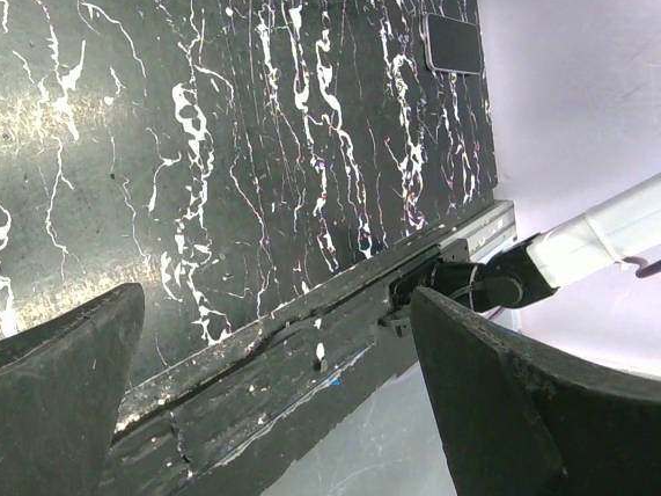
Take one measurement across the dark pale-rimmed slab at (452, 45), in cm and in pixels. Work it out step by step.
True size ≈ 7.6 cm
Endpoints: (452, 19), (452, 72)
Size in pixels = 72 − 19 = 53 px
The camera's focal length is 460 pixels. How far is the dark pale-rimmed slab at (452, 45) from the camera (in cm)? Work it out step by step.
Depth = focal length × true size ÷ size in pixels = 460 × 7.6 ÷ 53 = 66.0 cm
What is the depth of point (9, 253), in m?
0.264
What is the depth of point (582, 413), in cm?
6.5
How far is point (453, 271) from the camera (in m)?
0.567
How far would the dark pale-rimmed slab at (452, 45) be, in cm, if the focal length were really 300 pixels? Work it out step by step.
Depth = focal length × true size ÷ size in pixels = 300 × 7.6 ÷ 53 = 43.0 cm
